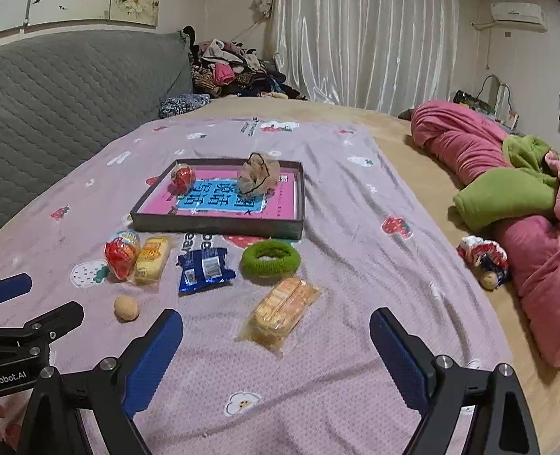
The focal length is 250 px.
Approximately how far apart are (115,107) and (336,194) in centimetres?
103.4

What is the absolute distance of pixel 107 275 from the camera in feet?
0.945

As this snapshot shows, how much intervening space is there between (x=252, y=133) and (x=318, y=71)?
1.965 m

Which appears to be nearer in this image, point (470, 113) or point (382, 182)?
point (382, 182)

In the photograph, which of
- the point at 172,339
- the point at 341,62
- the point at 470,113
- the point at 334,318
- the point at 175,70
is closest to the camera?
the point at 172,339

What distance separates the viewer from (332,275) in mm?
316

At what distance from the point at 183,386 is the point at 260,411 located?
0.251 ft

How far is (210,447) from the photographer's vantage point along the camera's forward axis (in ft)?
0.462

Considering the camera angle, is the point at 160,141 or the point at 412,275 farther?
the point at 160,141

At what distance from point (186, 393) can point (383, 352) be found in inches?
7.35

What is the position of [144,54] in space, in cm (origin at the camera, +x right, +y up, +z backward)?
(-74.0, 97.4, -95.8)

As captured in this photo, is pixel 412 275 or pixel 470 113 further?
pixel 470 113

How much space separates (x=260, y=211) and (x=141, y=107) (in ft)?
3.522

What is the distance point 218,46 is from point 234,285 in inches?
85.51

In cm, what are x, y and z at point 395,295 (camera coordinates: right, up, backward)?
(15.0, -8.7, -28.8)

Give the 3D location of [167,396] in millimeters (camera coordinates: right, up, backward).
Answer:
(-106, -156, -172)

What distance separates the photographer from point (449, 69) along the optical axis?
2.005 meters

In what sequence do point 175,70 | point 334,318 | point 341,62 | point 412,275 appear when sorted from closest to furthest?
point 334,318
point 412,275
point 175,70
point 341,62

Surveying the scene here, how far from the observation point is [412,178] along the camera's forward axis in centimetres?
61.5

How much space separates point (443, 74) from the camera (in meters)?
2.071

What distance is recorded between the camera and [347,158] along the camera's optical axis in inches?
25.92

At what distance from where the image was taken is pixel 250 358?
21.7cm

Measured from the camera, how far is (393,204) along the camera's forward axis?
47.8 cm
